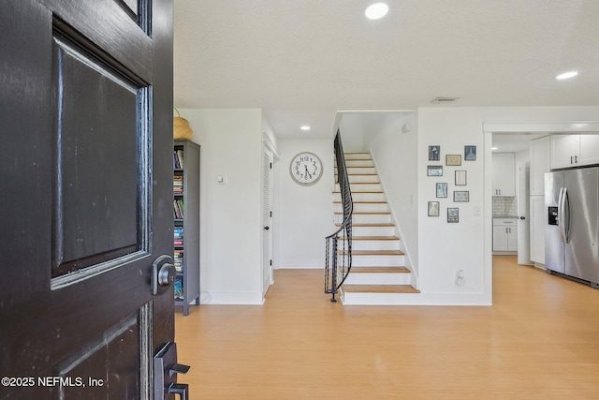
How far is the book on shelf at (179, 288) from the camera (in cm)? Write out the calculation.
Opposite edges: (179, 277), (179, 298)
Real span ≈ 24.6 cm
Span in pixels = 298 - 277 = 21 px
Focal length ≈ 290 px
Depth = focal length * real span / span in pixels = 290 * 24.6 / 21 = 339.7 cm
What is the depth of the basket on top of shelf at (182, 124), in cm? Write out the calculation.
Opposite edges: (176, 108), (176, 139)
Real span ≈ 34.4 cm
Span in pixels = 139 - 108 = 31 px
Depth = focal length * real span / span in pixels = 290 * 34.4 / 31 = 321.8 cm
